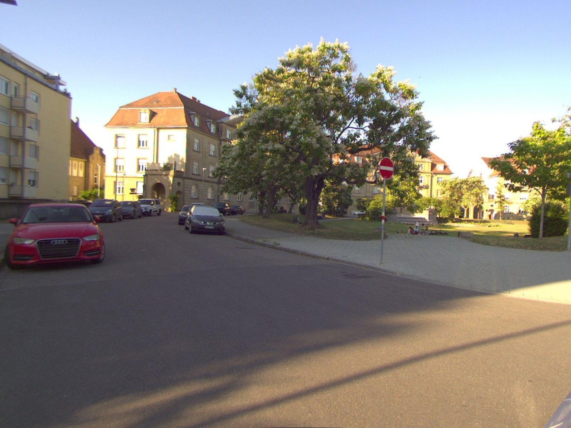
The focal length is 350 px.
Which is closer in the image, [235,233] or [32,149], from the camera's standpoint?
[235,233]

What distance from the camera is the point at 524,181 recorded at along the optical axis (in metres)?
18.3

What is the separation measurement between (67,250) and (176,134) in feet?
185

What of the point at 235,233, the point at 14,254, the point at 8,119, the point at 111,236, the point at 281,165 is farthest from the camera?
the point at 8,119

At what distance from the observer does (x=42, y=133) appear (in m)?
40.9

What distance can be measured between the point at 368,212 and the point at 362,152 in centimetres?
5224

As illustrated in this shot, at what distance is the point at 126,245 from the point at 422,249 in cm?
1030

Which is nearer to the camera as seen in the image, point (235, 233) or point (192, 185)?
point (235, 233)

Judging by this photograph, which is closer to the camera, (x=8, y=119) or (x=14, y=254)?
(x=14, y=254)

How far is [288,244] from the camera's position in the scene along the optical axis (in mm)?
13463

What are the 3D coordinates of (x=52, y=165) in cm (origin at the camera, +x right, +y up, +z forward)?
(-2721, 548, 4277)

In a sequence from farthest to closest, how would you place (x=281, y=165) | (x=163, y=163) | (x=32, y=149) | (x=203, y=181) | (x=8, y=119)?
(x=203, y=181)
(x=163, y=163)
(x=32, y=149)
(x=8, y=119)
(x=281, y=165)

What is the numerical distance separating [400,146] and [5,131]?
3751cm

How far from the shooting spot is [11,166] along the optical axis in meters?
36.1

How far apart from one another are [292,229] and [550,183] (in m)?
13.9

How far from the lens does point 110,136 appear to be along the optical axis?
6347cm

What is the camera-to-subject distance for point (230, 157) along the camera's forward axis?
61.4 ft

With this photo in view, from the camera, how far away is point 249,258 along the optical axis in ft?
32.7

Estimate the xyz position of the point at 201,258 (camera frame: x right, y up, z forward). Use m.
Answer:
(-2.21, -1.13, 9.50)

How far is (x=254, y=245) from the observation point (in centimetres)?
1353

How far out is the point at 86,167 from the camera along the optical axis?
70.8m

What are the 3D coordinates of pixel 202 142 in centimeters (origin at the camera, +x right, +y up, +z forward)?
(-1512, 1254, 6556)

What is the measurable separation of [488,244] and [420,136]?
575 centimetres
